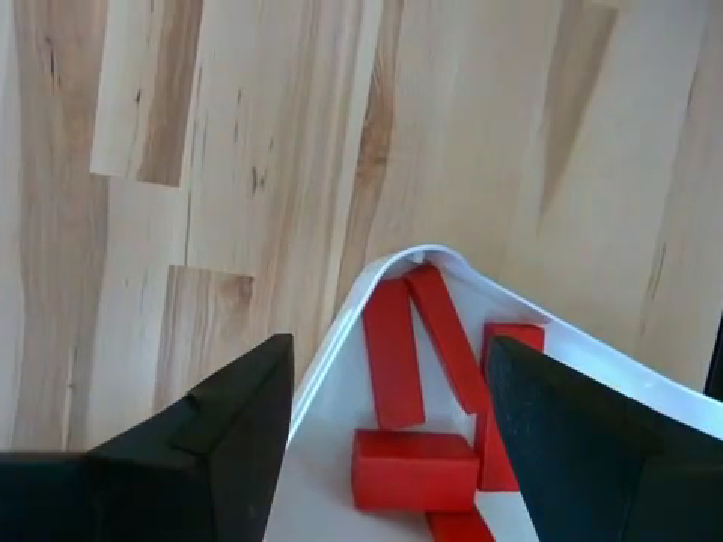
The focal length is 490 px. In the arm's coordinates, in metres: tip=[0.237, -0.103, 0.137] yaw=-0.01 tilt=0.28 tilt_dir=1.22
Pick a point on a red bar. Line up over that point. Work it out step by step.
Red bar: at (389, 331)
Spot straight below the gripper: (347, 288)
Error right in the picture: about 0.021 m
Error up in the picture: about -0.023 m
Picture right, in the arm's axes = (cos(yaw), sin(yaw)) = (cos(-0.01), sin(-0.01)) = (1.000, -0.010)
Picture up, in the arm's axes = (-sin(yaw), cos(yaw)) = (0.010, 1.000)
Move = error right * picture right + error up * picture up = 0.021 * (1.000, -0.010) + (-0.023) * (0.010, 1.000) = (0.021, -0.023) m
Goal = tip + move = (0.237, -0.103) + (0.021, -0.023) = (0.258, -0.126) m
Length of the move = sqrt(0.021^2 + (-0.023)^2) = 0.031 m
Already lined up (within 0.02 m)? 0.031 >= 0.02, so no
